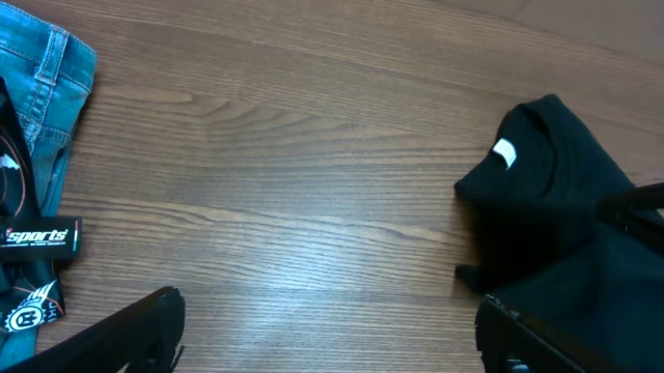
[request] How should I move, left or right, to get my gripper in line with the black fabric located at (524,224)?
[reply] It's right for the black fabric located at (524,224).
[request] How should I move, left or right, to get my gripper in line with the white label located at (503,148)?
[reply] It's right for the white label located at (503,148).
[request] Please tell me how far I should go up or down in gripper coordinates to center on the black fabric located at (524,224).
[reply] It's 14.9 cm down.
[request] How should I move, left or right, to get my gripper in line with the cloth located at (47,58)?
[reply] It's left for the cloth located at (47,58).
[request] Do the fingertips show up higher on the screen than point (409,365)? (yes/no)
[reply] Yes.
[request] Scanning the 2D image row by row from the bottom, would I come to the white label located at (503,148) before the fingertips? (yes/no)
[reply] No.
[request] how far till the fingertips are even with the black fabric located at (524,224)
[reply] It's 27.9 cm.
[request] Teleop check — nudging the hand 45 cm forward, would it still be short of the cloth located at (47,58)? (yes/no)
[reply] no
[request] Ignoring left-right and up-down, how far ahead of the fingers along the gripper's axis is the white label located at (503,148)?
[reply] Looks like 34.6 cm.
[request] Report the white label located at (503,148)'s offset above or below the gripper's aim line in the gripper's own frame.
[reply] Move the gripper 7.5 cm down.
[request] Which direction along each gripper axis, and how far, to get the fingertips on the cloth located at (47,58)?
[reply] Move 22.8 cm left, 4.8 cm up and 21.3 cm forward.
